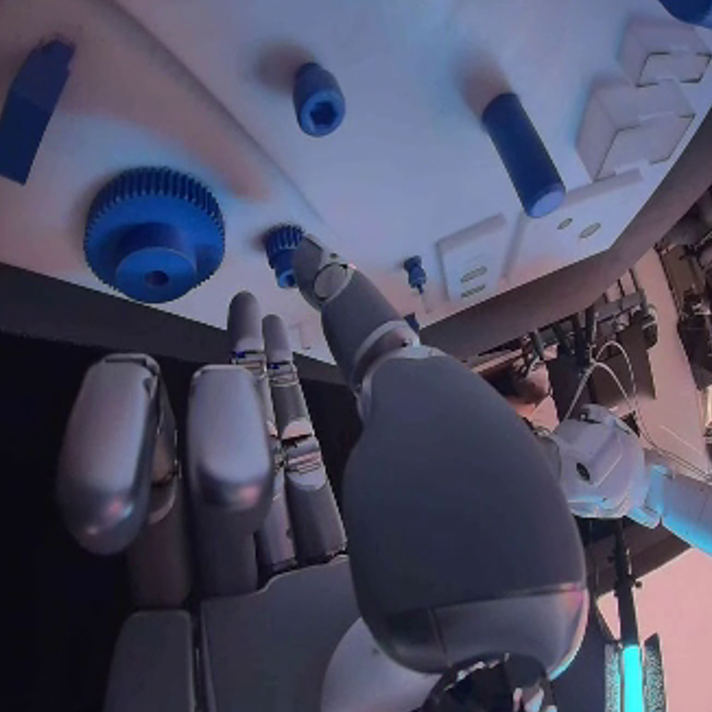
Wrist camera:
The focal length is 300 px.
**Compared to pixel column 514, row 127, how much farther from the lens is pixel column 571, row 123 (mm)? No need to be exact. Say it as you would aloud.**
Twenty-five millimetres

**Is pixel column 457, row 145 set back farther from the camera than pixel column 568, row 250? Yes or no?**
No

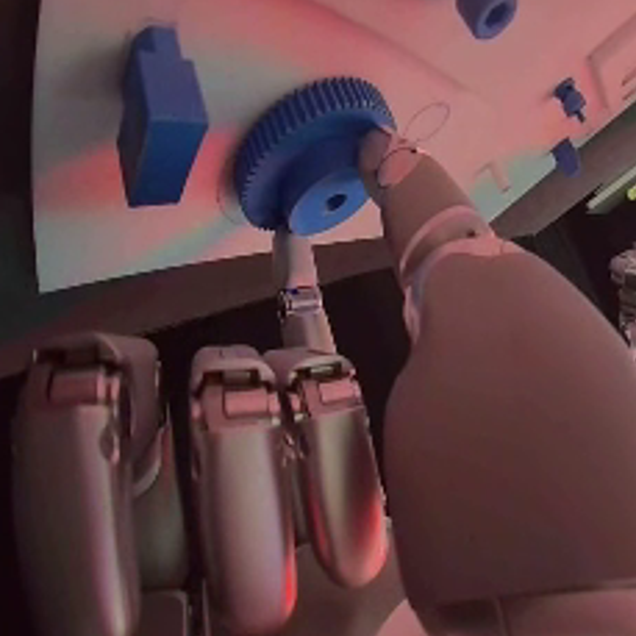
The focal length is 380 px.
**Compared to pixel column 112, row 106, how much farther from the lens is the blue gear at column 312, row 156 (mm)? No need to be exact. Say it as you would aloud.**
Thirty-seven millimetres

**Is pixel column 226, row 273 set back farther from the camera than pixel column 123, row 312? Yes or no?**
Yes

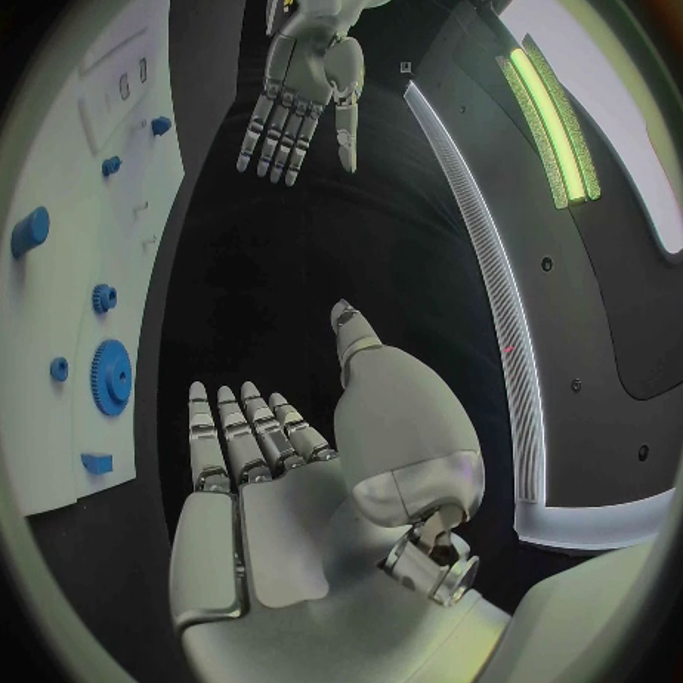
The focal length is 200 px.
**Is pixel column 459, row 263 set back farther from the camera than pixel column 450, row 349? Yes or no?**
Yes

